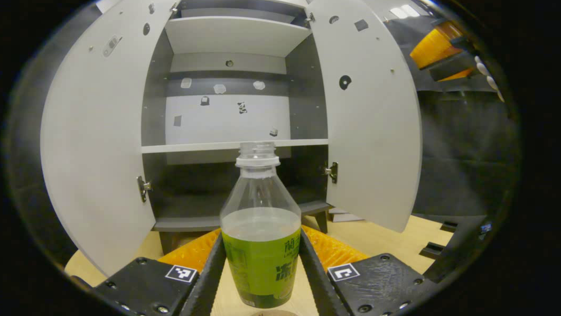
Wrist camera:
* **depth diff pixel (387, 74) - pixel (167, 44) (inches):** -4
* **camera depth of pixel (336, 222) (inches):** 23
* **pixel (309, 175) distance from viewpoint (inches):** 22
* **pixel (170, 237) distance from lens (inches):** 13
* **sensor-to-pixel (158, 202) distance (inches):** 15
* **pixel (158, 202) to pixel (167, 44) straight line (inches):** 24
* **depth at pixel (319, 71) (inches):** 18
